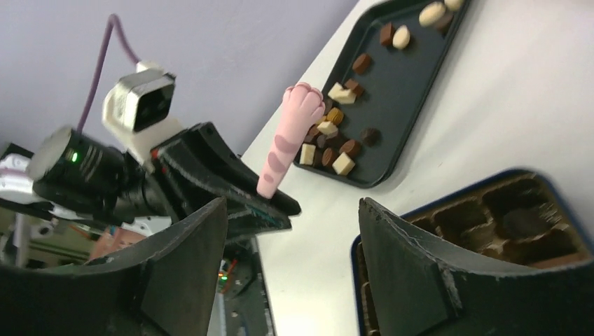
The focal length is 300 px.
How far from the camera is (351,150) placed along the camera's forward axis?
1.507 ft

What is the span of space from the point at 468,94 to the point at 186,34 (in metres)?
0.58

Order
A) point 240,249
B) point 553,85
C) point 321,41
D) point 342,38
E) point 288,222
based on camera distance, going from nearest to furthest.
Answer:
point 288,222, point 553,85, point 240,249, point 342,38, point 321,41

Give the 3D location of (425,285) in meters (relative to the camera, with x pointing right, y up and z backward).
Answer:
(0.031, -0.028, -0.072)

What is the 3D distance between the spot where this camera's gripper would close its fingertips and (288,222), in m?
0.11

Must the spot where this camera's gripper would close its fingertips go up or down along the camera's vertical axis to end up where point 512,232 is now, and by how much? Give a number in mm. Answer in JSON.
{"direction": "down", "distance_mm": 33}

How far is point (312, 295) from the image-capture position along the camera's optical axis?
0.41 metres

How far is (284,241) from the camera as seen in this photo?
0.51 meters

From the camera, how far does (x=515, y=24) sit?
34.8 cm

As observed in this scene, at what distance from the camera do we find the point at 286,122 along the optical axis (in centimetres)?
21.1

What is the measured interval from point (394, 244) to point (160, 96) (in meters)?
0.23

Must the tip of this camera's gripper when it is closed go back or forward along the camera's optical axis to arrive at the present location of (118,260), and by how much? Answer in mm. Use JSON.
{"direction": "back", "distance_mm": 75}

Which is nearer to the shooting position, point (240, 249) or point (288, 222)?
point (288, 222)

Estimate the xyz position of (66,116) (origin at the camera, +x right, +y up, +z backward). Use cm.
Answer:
(-52.6, 12.1, -69.0)

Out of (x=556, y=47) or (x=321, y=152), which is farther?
(x=321, y=152)

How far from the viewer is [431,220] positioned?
0.27 metres

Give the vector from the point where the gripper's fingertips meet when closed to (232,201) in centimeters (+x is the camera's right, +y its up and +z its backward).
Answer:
(-5.3, -1.1, -11.0)

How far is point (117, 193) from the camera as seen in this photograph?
302 mm

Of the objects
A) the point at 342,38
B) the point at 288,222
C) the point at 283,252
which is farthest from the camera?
the point at 342,38

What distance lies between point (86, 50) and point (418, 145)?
0.68 meters

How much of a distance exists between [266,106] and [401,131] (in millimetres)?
463

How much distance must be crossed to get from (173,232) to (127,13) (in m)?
0.69

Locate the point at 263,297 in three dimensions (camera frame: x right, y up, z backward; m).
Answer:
(-0.053, -0.208, -0.490)

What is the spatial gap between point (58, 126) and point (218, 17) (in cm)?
44.8

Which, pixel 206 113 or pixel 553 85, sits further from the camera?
pixel 206 113

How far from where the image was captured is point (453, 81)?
1.253 ft

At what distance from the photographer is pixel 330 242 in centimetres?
42.9
